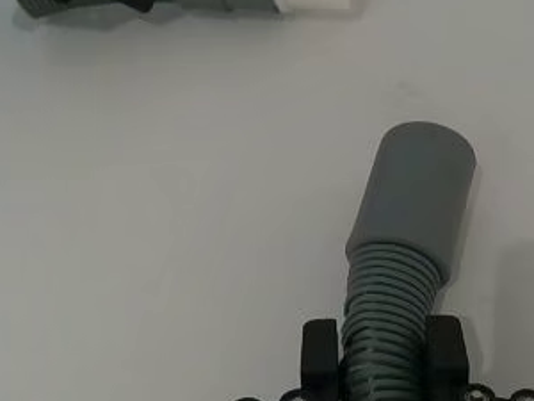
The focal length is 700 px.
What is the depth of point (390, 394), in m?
0.157
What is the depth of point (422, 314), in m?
0.169
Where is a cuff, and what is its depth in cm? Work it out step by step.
Pixel: (417, 191)
Edge pixels: (367, 183), (465, 211)
Size in pixels = sqrt((465 - 367)**2 + (211 - 183)**2) = 102 px
True size ~ 2.6 cm
Distance = focal length * true size / size in pixels = 700 * 2.6 / 102 = 17.8 cm
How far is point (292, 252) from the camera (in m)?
0.196
